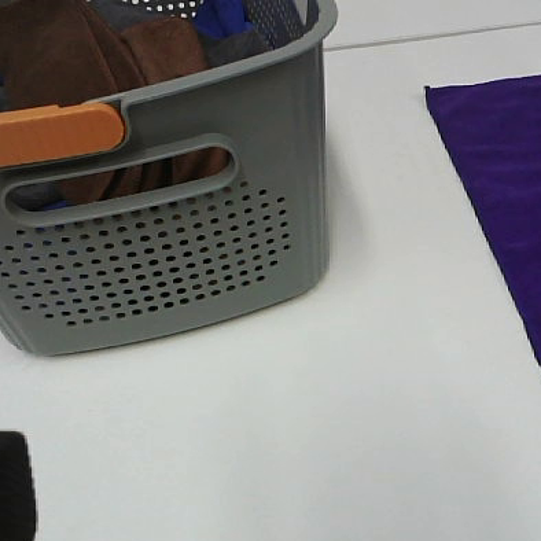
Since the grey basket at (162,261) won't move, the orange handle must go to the right in the image to meet it.
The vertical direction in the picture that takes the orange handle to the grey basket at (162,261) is down.
